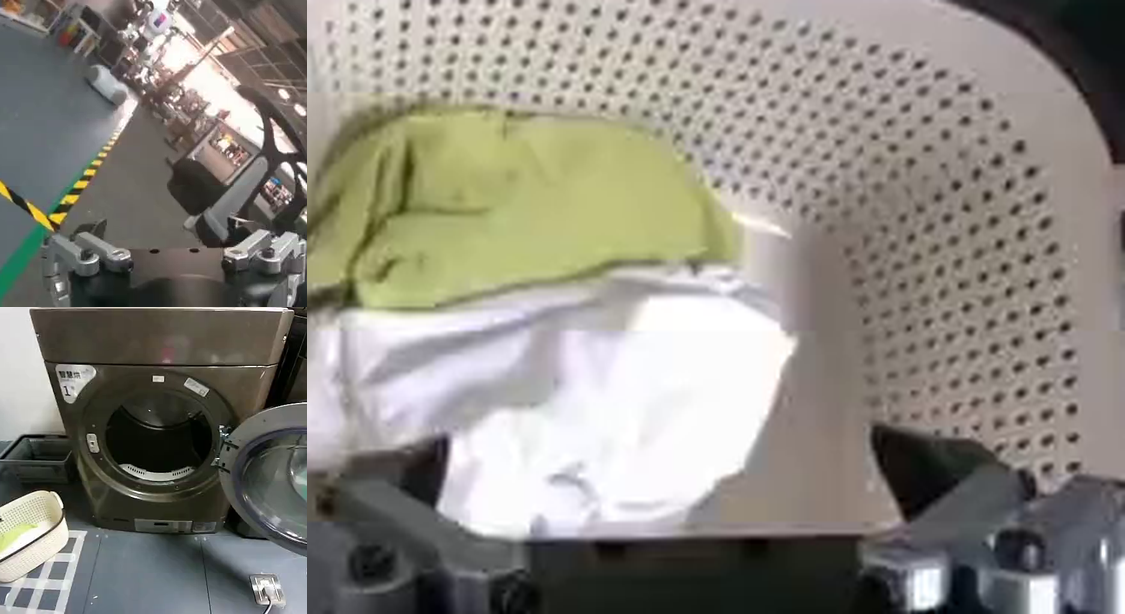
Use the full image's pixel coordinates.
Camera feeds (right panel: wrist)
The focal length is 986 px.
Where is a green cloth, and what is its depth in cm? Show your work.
Location: (504, 197)
Edges: (311, 207), (721, 207)
Apparent size = 721 − 311 = 410 px
Actual size ≈ 20.8 cm
Distance = focal length × actual size ÷ apparent size = 986 × 20.8 ÷ 410 = 50.0 cm
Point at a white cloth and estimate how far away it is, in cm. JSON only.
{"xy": [570, 394], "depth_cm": 40.8}
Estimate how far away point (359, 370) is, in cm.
41.6
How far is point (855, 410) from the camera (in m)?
0.55
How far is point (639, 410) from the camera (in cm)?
43.0
